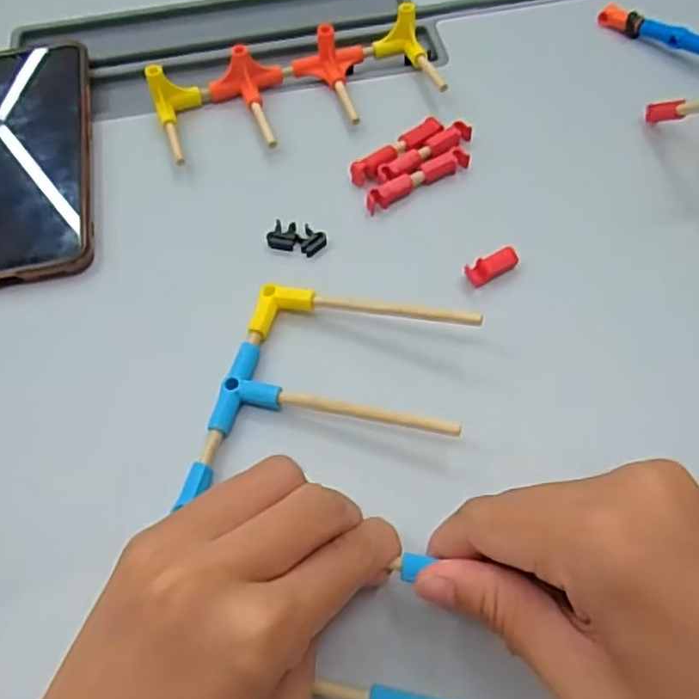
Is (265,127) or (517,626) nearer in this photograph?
(517,626)

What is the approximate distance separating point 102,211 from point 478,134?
0.648 feet

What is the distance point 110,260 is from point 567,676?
0.842 feet

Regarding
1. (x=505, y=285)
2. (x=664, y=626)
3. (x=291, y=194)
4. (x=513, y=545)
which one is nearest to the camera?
(x=664, y=626)

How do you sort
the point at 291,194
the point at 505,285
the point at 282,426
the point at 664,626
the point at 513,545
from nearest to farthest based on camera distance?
the point at 664,626, the point at 513,545, the point at 282,426, the point at 505,285, the point at 291,194

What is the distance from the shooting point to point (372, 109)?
373 millimetres

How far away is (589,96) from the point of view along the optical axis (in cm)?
37.1

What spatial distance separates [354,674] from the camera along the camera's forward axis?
0.233 metres

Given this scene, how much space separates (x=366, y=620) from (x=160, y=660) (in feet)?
0.284

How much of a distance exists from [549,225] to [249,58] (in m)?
0.181

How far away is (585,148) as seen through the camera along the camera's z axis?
353 mm

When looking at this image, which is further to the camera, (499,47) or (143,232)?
(499,47)

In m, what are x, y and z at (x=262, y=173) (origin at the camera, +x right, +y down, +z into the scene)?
(-0.045, -0.091, 0.350)

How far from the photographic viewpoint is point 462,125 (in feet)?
1.155

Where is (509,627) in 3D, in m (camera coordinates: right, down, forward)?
(0.047, 0.082, 0.203)

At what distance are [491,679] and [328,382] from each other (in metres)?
0.128

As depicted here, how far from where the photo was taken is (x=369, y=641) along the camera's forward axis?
0.239 meters

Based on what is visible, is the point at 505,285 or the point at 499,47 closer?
the point at 505,285

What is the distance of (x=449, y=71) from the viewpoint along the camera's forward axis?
1.263ft

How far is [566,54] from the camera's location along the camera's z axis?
38.8 centimetres

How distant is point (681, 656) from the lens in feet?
0.558

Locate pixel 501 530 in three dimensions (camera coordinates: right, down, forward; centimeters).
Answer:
(4.4, 5.3, 20.1)

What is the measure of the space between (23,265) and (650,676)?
29.4 cm
